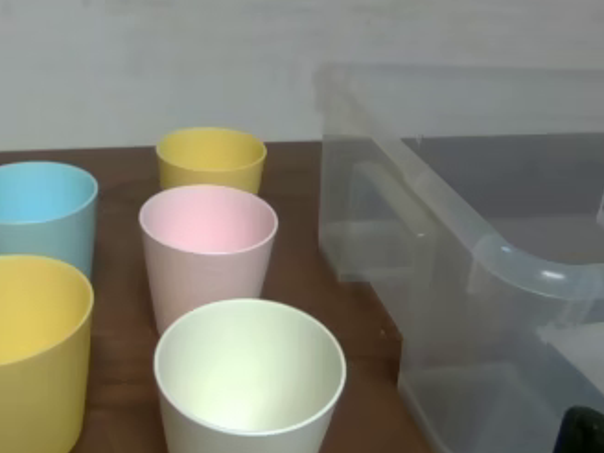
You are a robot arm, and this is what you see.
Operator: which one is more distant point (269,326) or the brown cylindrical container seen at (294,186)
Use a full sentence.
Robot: I can't see the brown cylindrical container here.
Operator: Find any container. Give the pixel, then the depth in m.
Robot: (529,293), 0.23 m
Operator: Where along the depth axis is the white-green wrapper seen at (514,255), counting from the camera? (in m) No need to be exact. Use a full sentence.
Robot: I don't see any white-green wrapper in this image.
